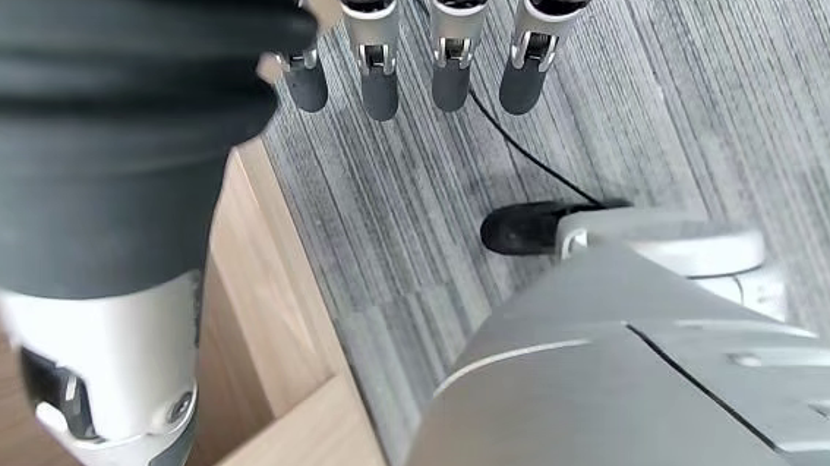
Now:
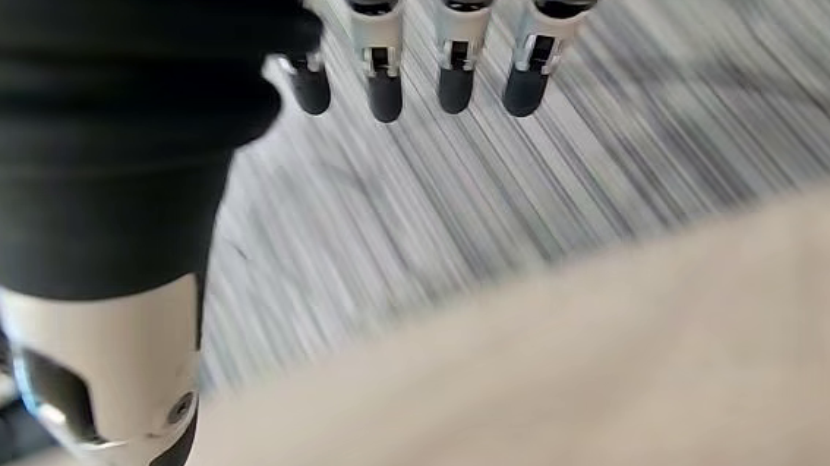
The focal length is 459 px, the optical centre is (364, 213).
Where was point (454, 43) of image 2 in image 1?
on the gripper
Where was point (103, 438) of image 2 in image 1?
on the gripper
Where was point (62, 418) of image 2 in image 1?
on the gripper
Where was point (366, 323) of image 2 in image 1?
hidden
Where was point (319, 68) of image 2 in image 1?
on the gripper
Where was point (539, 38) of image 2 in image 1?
on the gripper
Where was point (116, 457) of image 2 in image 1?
on the gripper
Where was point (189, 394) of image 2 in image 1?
on the gripper
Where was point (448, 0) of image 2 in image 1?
on the gripper
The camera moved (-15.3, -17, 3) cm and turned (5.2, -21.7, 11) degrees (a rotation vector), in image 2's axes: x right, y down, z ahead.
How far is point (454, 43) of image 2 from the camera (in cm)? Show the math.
Same point in image 1: it moves with the camera, so can't triangulate
Estimated depth ≈ 17.7 cm
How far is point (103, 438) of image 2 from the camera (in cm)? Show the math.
Same point in image 1: it moves with the camera, so can't triangulate
Estimated depth ≈ 6.3 cm
